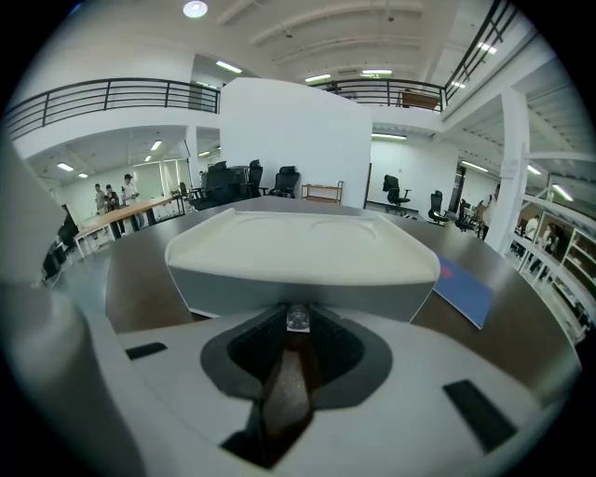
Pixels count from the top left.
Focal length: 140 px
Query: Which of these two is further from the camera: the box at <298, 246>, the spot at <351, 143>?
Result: The spot at <351, 143>
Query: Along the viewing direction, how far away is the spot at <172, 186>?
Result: 590.9 cm
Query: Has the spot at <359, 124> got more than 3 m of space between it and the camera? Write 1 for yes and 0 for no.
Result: 0
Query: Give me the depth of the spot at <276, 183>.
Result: 277.7 cm
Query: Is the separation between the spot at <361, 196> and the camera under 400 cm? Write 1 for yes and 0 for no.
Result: 1
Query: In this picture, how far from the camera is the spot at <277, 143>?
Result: 266.2 cm
